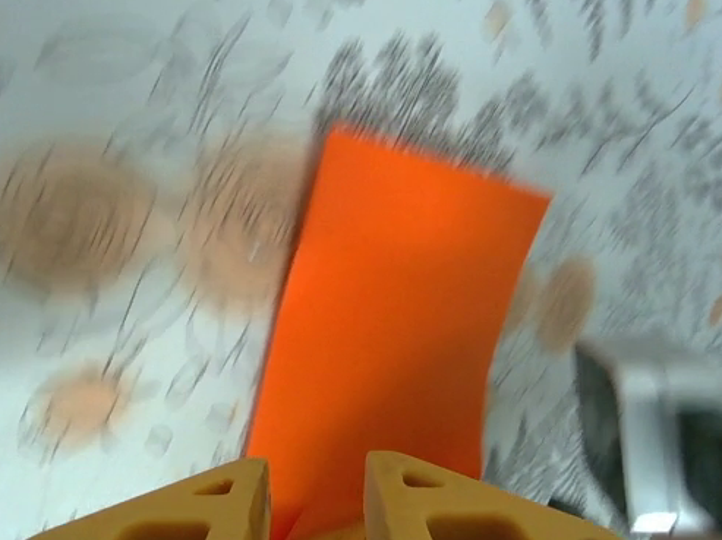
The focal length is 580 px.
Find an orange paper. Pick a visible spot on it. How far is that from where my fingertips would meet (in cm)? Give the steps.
Where the fingertips would meet: at (317, 482), depth ≈ 9.3 cm
Orange paper: at (415, 242), depth ≈ 16.1 cm
Forward = object depth − fingertip depth = 16.1 − 9.3 = 6.8 cm
Right of the fingertips ≈ 2.9 cm
Down from the fingertips ≈ -4.2 cm
Distance = √(forward² + right² + down²) = √(6.8² + 2.9² + (-4.2)²) = 8.5 cm
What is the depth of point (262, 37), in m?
0.121
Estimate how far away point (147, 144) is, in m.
0.112
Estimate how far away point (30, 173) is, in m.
0.101
